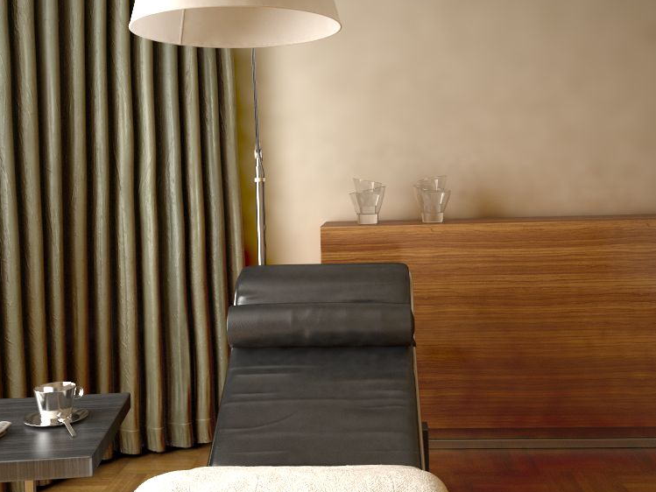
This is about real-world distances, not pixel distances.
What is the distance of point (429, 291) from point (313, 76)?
112 cm

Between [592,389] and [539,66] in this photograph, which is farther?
[539,66]

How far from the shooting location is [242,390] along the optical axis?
7.51 feet

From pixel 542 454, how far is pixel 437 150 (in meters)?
1.35

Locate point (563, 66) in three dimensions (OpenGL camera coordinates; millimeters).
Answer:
(1045, 798, -3387)

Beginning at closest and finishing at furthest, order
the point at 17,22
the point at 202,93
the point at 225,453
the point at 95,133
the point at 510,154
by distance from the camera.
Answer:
the point at 225,453 → the point at 17,22 → the point at 95,133 → the point at 202,93 → the point at 510,154

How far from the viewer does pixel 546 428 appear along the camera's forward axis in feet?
10.2

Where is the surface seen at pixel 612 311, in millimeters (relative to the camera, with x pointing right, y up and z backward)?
(1111, -253, -3031)

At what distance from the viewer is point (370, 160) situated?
3475 mm

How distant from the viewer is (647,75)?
11.1 ft

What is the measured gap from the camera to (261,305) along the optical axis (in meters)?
2.38

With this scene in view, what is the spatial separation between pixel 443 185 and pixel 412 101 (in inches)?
19.6

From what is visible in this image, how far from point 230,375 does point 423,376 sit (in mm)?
1014

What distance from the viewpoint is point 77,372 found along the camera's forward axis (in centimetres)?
295

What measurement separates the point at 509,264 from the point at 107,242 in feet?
5.13

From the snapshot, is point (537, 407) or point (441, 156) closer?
point (537, 407)

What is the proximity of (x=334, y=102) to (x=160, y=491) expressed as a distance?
7.56 feet

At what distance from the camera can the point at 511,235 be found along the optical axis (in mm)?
3029

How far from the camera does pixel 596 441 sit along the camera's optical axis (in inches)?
122

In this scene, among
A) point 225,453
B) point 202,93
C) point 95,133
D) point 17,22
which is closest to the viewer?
point 225,453

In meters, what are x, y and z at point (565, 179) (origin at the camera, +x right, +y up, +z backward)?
(1.06, 0.30, -3.43)

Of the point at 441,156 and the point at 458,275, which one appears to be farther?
the point at 441,156

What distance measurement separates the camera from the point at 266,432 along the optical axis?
7.09 feet
